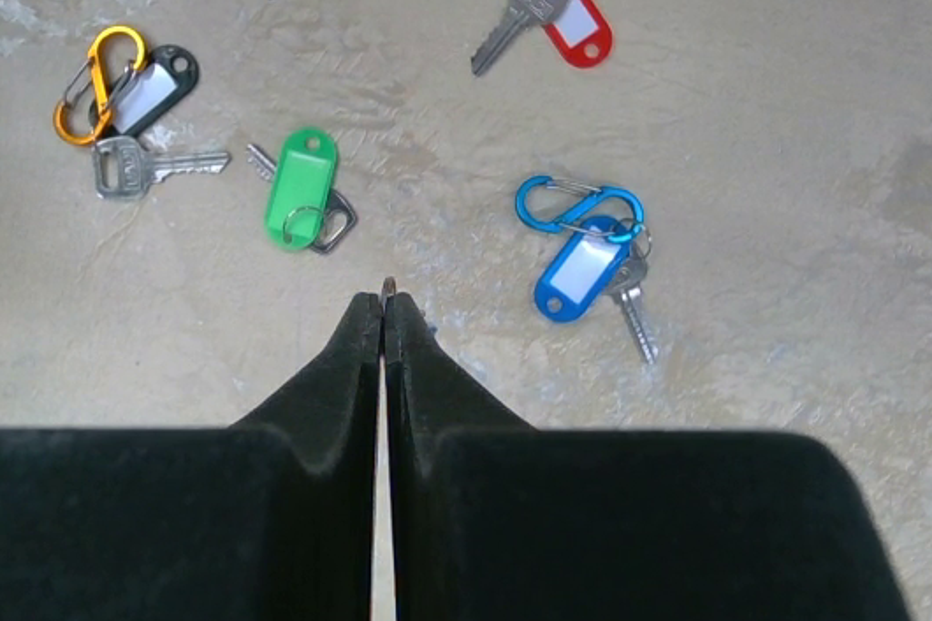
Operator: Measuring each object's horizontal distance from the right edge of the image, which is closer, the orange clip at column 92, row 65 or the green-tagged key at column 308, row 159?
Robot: the green-tagged key
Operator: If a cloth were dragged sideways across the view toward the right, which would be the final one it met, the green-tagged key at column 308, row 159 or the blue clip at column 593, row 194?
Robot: the blue clip
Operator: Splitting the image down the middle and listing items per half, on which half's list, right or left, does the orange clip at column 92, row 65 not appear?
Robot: right
